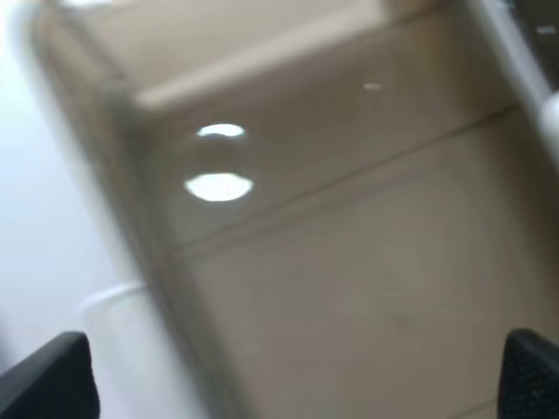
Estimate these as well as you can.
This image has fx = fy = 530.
> In terms of depth, which comes first from the camera: point (66, 402) or point (93, 325)? Tell me briefly.
Point (66, 402), by the look of it.
> From the camera, how far is point (83, 95)? I need it in inches. Tell me briefly.
About 11.0 in from the camera.
> Report the point-to-point distance between point (83, 95) and point (96, 187). I need it in inches. Tell me briefly.
Somewhere around 1.9 in.
> Estimate the camera's range to point (148, 323). I need it in inches. Tell me briefly.
Estimated at 10.9 in.
> Need depth of point (1, 116) from the camera. I need it in inches. Tell me briefly.
Approximately 10.8 in.
> Depth of point (174, 370) from the viewer? I need it in inches. Answer in a sentence.
That's 10.9 in.
> What's the depth to point (96, 187)? I need it in inches. Answer in a sentence.
Point (96, 187) sits about 10.9 in away.
> how far point (1, 116) from point (148, 323)
I need it in inches. Tell me briefly.
About 5.1 in apart.
